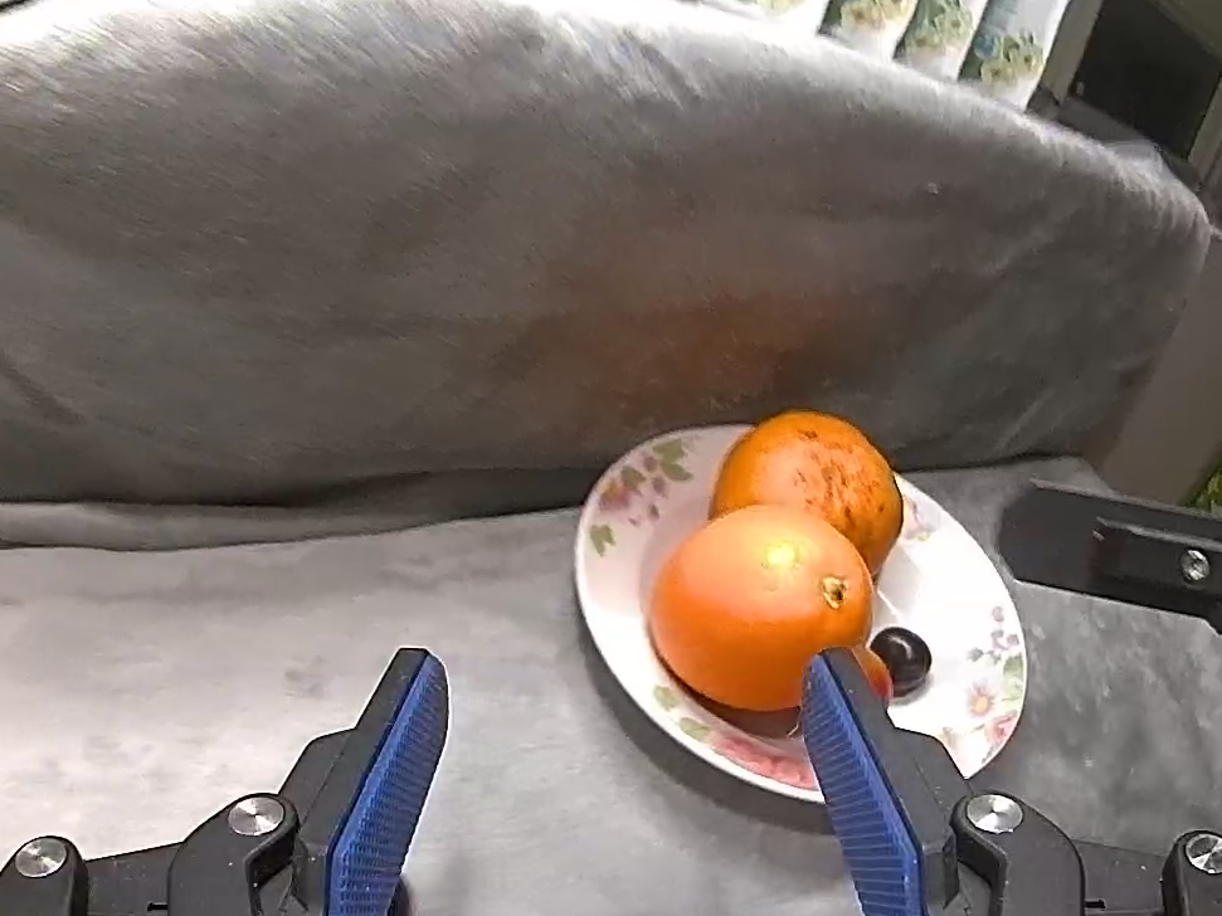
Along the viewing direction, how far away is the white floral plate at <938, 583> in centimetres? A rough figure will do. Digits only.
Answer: 31
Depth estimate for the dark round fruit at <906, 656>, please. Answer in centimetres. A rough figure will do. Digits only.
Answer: 27
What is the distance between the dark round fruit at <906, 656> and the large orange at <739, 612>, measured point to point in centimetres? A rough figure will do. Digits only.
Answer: 9
